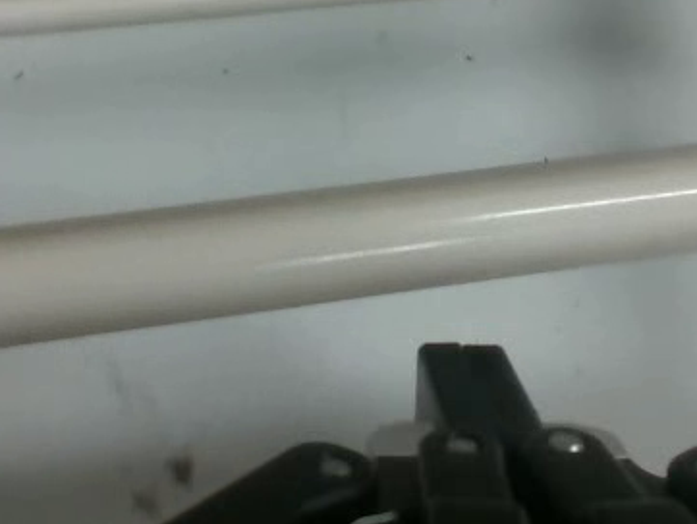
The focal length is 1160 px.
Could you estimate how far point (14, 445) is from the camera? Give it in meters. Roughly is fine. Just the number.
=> 0.28
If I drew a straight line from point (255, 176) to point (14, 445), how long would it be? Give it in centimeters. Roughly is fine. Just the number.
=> 10
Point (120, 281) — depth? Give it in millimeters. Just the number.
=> 181
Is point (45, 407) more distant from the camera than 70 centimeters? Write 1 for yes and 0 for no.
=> 0
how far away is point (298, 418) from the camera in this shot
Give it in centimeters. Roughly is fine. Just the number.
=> 29
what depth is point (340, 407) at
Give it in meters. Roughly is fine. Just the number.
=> 0.30
